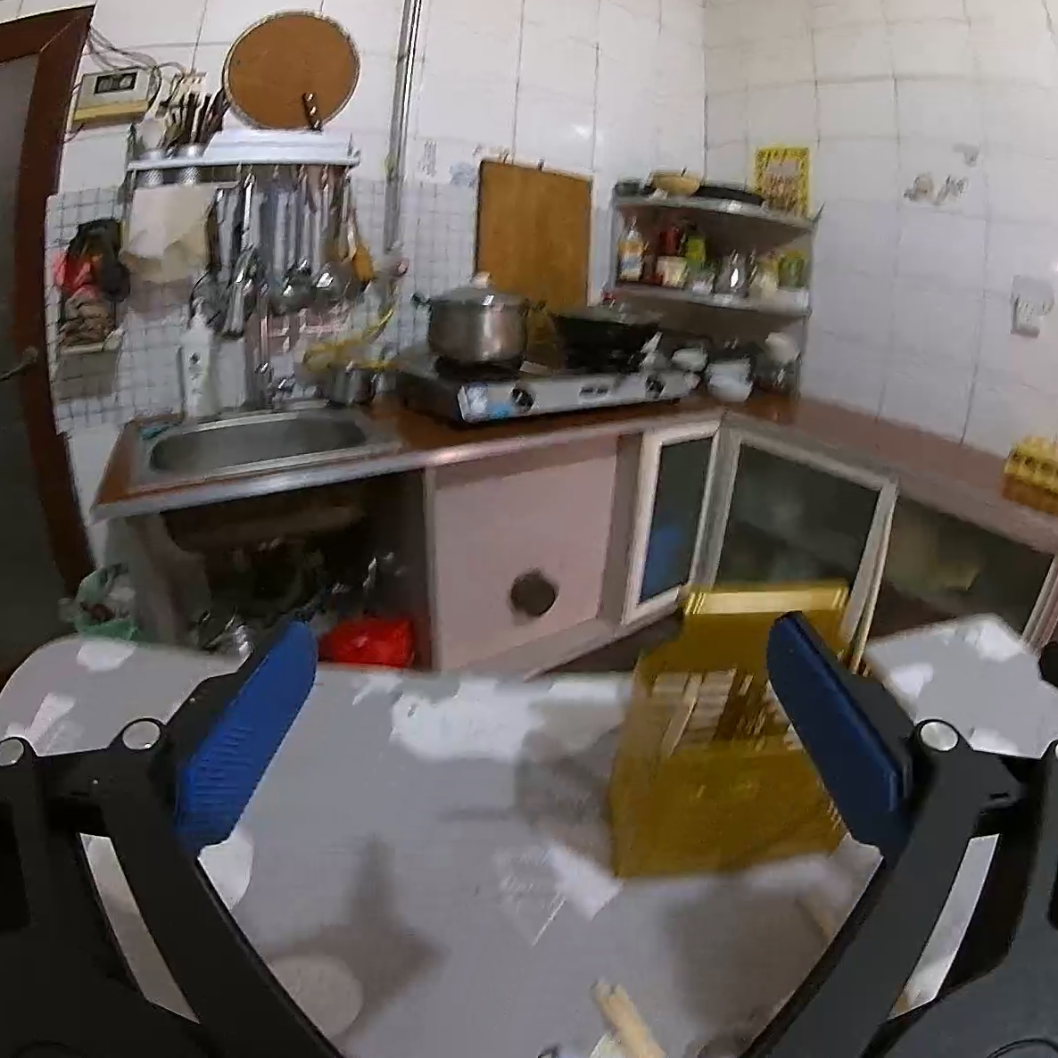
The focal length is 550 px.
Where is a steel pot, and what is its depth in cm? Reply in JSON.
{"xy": [480, 322], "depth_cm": 121.4}
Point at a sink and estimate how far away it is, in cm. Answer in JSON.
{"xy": [252, 442], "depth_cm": 102.2}
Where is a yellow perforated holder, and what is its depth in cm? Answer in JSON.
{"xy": [716, 755], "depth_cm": 22.1}
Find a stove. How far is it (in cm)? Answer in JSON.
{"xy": [538, 390], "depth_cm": 120.3}
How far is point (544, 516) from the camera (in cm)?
130.5
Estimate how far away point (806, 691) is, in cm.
9.0
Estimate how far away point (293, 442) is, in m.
1.02
